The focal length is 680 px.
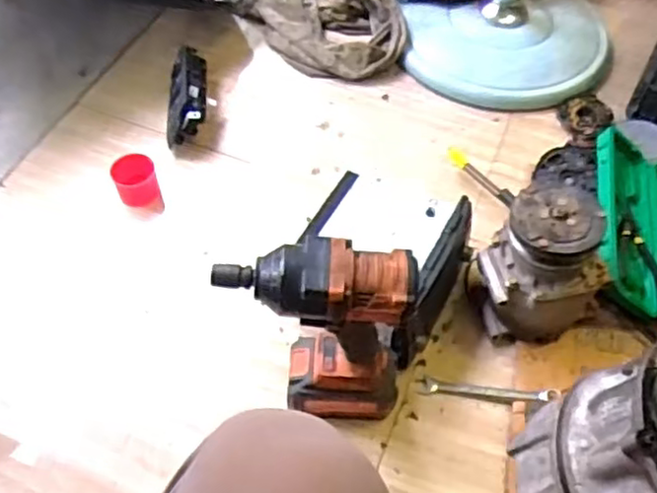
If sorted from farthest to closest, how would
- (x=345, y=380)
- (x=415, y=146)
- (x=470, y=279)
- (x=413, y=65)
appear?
1. (x=413, y=65)
2. (x=415, y=146)
3. (x=470, y=279)
4. (x=345, y=380)

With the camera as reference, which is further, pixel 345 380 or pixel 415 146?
pixel 415 146

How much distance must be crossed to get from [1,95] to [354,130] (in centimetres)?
66.4

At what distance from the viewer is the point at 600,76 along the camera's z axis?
1.21 meters

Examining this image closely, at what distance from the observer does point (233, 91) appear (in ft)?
4.04

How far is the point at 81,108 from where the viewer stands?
4.012ft

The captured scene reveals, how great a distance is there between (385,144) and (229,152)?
261 millimetres

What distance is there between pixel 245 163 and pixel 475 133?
39.2 centimetres

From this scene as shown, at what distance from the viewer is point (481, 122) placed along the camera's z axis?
1177 millimetres

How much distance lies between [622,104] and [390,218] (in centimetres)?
57.6

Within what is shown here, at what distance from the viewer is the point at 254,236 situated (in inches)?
41.86

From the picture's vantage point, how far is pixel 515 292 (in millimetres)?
825

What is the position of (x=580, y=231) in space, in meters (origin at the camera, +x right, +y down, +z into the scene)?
(0.284, -0.017, 0.769)

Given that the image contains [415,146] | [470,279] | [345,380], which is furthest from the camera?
[415,146]

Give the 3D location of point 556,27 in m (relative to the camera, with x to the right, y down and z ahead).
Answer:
(0.423, -0.407, 1.266)

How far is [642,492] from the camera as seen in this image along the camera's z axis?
0.27m

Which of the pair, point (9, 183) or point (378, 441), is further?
point (9, 183)

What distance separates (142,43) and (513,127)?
28.66 inches

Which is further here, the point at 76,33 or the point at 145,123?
the point at 76,33

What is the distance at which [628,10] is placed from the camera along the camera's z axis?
1.34 m

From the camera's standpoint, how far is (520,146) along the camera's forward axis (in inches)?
44.45

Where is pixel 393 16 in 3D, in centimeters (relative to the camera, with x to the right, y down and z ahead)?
(12.1, -43.1, 127.8)

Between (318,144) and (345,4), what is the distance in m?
0.35
